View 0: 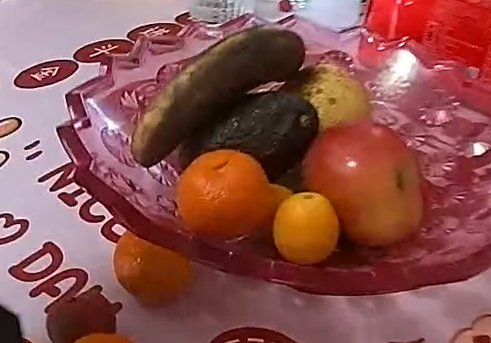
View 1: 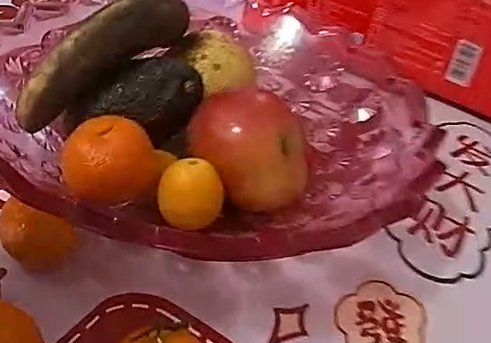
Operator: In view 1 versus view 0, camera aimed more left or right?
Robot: Right
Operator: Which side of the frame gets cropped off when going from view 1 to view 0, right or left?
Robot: Right
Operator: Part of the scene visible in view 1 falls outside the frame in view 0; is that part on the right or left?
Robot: Right
